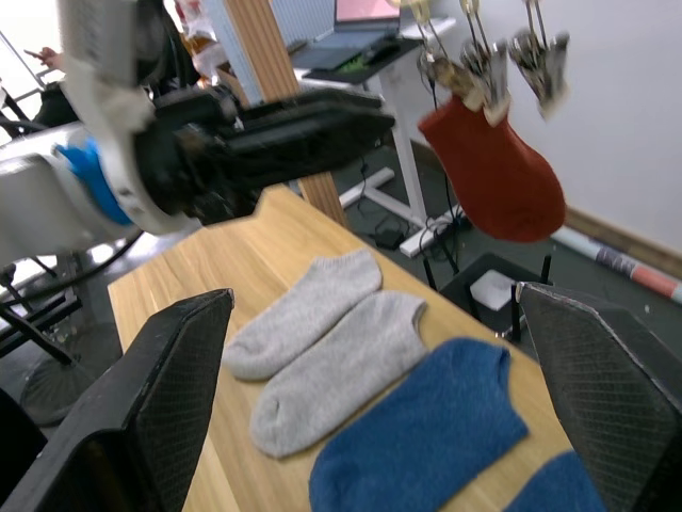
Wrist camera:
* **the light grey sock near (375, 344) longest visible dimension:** 19 centimetres
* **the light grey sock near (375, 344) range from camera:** 37 centimetres
